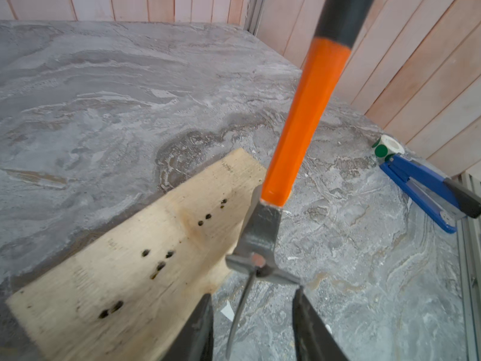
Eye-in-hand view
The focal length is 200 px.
1. To aim at the hammer near (300,125), where should the TCP go, across and up or down?
(A) right by 2.1 centimetres, down by 7.0 centimetres
(B) right by 2.1 centimetres, up by 7.0 centimetres
(C) left by 2.1 centimetres, up by 7.0 centimetres
(D) left by 2.1 centimetres, down by 7.0 centimetres
B
2. For alignment with the wooden block near (125,281), what lateral step should the arm take?
(A) right by 7.8 centimetres
(B) left by 7.8 centimetres
B
3. Along the approach vector, what's the offset from the TCP to the wooden block near (125,281)?
(A) 5.2 centimetres
(B) 2.4 centimetres
B
4. how far is the blue stapler near (429,190) away from the gripper tips
(A) 39.8 centimetres
(B) 83.2 centimetres
(C) 362.3 centimetres
(D) 173.6 centimetres
A
